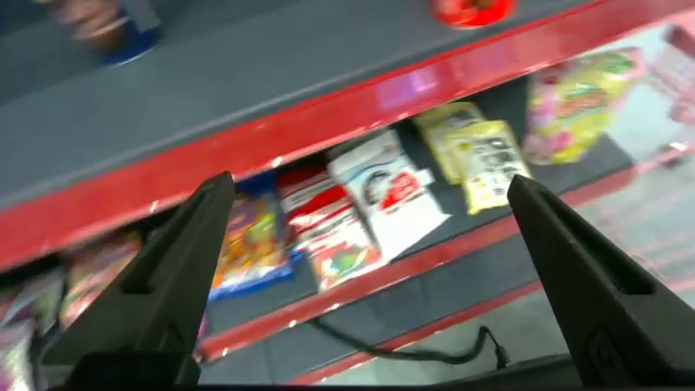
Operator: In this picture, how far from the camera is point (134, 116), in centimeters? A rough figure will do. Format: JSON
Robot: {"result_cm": 30}
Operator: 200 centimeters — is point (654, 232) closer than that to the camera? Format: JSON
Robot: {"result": true}
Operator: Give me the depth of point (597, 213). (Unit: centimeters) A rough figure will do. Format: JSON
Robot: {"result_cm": 112}
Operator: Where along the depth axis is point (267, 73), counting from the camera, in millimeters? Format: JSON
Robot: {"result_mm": 301}
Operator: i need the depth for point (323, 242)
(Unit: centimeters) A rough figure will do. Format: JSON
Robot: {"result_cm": 64}
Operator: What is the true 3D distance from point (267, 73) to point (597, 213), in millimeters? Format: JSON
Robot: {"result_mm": 1197}
